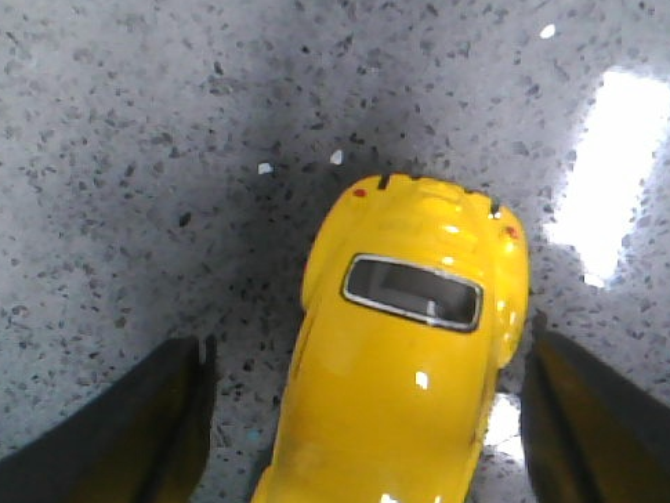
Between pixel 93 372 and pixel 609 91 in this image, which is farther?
pixel 93 372

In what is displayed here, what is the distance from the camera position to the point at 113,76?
0.543 ft

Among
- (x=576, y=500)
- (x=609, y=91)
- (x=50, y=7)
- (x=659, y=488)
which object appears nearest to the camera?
(x=659, y=488)

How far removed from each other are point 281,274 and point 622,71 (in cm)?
9.0

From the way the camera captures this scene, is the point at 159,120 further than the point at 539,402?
Yes

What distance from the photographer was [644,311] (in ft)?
0.493

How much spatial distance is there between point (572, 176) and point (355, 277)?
2.29 inches

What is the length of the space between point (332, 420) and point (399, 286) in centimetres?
2.7

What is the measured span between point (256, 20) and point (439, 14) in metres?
0.043

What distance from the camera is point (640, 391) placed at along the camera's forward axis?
90 millimetres

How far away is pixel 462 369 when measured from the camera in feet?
0.400

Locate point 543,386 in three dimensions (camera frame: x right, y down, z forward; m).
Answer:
(0.033, 0.021, 0.107)

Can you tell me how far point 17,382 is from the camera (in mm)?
180

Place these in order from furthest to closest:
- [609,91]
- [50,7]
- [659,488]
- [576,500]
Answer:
[50,7] → [609,91] → [576,500] → [659,488]

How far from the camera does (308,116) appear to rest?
158 mm

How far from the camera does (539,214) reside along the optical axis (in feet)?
0.498

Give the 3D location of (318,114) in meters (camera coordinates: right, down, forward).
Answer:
(-0.004, -0.032, 0.158)

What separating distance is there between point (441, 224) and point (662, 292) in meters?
0.057

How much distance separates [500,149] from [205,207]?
7.1 centimetres

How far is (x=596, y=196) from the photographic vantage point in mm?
149

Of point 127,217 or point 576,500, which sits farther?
point 127,217

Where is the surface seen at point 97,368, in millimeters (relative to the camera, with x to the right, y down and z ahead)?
(-60, 29, 175)

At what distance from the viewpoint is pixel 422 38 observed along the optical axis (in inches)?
5.96
